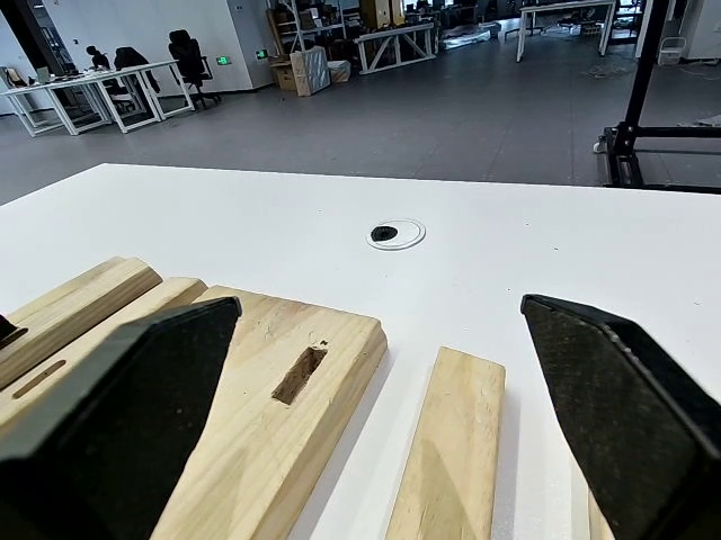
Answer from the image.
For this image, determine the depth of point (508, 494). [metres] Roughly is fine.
0.15

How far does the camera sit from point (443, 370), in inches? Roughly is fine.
7

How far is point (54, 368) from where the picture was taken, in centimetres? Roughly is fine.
22

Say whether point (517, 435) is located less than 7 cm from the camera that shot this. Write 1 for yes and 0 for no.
0

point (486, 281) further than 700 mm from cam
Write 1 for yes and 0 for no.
0

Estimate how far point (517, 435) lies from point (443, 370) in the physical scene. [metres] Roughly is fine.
0.05

